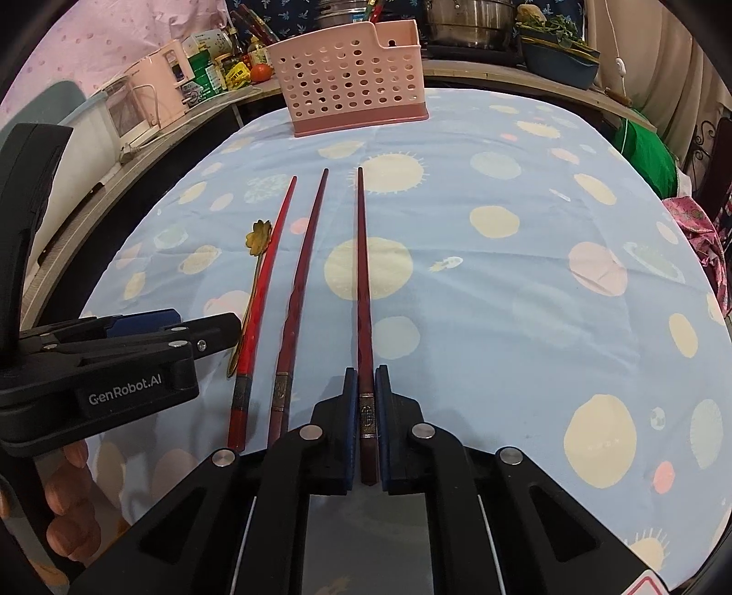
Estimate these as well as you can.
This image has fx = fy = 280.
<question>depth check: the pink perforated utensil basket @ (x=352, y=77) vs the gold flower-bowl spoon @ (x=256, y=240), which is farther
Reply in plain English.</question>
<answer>The pink perforated utensil basket.</answer>
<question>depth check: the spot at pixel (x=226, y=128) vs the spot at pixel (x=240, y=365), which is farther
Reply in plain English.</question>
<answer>The spot at pixel (x=226, y=128).</answer>
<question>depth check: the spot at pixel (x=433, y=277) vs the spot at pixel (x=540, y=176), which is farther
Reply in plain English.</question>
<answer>The spot at pixel (x=540, y=176).</answer>
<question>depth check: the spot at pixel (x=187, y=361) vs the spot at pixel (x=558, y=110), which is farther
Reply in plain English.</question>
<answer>The spot at pixel (x=558, y=110).</answer>
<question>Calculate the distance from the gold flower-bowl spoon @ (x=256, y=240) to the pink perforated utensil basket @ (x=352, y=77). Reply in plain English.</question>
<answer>24.0 centimeters</answer>
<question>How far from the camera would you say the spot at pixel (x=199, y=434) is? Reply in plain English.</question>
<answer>Looks like 12.1 centimeters.</answer>
